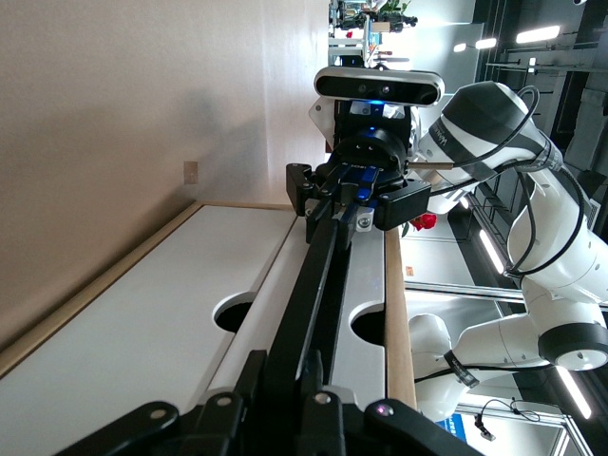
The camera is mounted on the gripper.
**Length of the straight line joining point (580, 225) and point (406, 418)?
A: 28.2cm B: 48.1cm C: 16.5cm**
B

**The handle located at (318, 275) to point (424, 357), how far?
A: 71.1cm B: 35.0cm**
A

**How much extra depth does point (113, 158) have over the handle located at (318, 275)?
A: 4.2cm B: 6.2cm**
B

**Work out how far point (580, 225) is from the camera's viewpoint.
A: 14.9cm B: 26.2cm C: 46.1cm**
C

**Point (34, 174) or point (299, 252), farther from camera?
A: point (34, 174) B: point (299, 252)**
B

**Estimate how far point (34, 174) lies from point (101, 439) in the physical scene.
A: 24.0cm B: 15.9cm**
B

